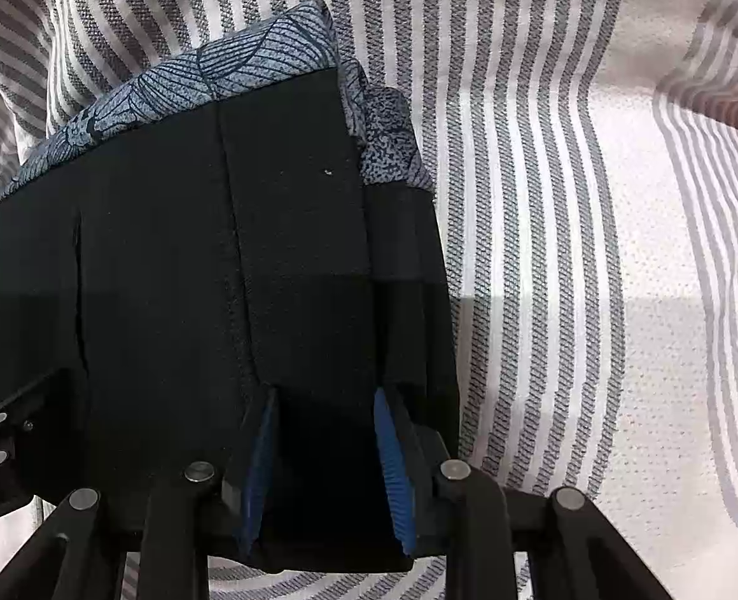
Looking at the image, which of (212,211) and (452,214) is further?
(452,214)

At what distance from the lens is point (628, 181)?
0.587ft

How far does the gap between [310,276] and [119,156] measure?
101 mm

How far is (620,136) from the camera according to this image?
18.5 centimetres

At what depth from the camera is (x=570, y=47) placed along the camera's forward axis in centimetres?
16.2

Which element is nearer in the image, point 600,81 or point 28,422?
point 28,422

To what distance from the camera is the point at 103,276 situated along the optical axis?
4.97 inches

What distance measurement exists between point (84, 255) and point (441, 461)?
5.94 inches

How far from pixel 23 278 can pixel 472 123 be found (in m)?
0.248

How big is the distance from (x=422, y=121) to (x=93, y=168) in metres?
0.164

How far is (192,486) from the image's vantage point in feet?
0.230

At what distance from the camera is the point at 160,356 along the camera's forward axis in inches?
4.73

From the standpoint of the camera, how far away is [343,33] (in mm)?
153

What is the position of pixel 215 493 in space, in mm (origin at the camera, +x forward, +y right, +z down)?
(72, -32, 42)

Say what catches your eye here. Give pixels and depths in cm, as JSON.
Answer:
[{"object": "grey-and-white striped bed cover", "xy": [558, 183], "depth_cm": 18.2}]

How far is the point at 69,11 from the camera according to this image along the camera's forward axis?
113 millimetres

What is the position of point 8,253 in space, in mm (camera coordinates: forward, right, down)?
(147, -196, -26)

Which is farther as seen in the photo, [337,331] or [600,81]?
[600,81]
